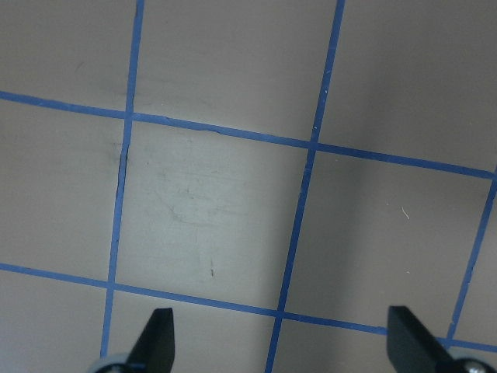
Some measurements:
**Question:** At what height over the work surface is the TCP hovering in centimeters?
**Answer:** Approximately 32 cm.

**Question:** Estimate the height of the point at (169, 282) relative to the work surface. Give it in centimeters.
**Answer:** Approximately 0 cm.

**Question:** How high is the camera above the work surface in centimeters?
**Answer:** Approximately 47 cm.

